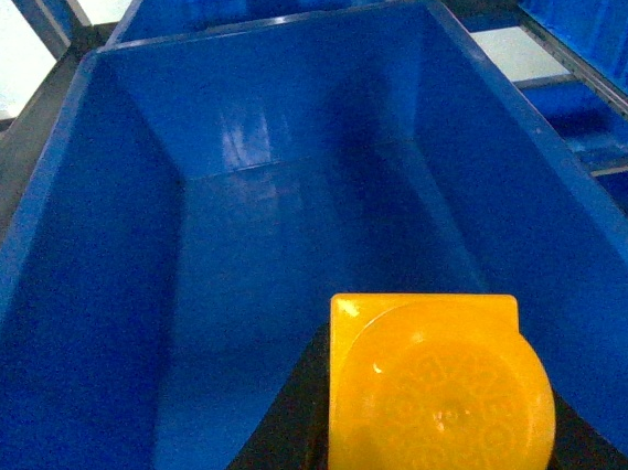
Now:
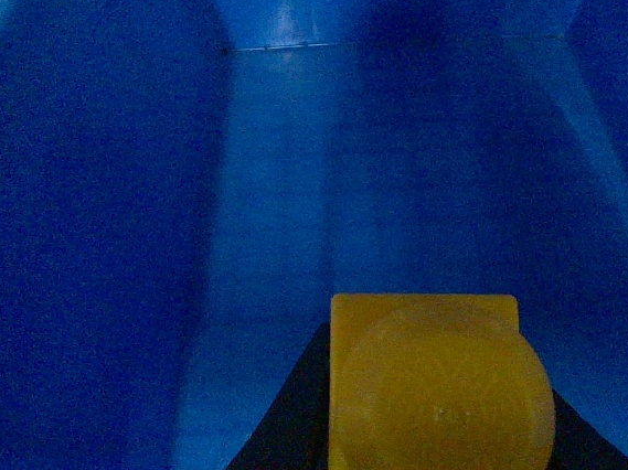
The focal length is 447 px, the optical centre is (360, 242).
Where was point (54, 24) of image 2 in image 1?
[70, 185]
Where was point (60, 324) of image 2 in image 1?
[79, 350]
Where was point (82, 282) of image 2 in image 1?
[90, 328]
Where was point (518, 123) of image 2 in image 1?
[386, 200]
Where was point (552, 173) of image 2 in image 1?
[410, 229]
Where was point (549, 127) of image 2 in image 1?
[407, 199]
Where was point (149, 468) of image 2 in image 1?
[138, 460]
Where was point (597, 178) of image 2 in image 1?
[441, 227]
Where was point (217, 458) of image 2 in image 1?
[187, 453]
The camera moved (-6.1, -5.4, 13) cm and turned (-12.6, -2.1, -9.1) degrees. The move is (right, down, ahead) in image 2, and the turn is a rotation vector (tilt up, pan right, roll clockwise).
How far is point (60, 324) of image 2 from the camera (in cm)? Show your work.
Same point in image 1: (79, 350)
Lens distortion: small
Without the rotation = (79, 350) rotated by (12.6, 2.1, 9.1) degrees = (101, 206)
Disparity in y = 206 - 324 = -118 px
Pixels from centre = 206 - 242 = -36 px
Depth = (focal length · move down - pixels from centre · move ahead) / disparity = (447 · (-5.4) - (-36) · 13) / (-118) = (-2413.8 - (-468)) / (-118) = -1945.8 / (-118) = 16.5 cm
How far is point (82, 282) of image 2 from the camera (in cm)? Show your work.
Same point in image 1: (90, 328)
Lens distortion: small
Without the rotation = (90, 328) rotated by (12.6, 2.1, 9.1) degrees = (112, 187)
Disparity in y = 187 - 282 = -95 px
Pixels from centre = 187 - 242 = -55 px
Depth = (focal length · move down - pixels from centre · move ahead) / disparity = (447 · (-5.4) - (-55) · 13) / (-95) = (-2413.8 - (-715)) / (-95) = -1698.8 / (-95) = 17.9 cm
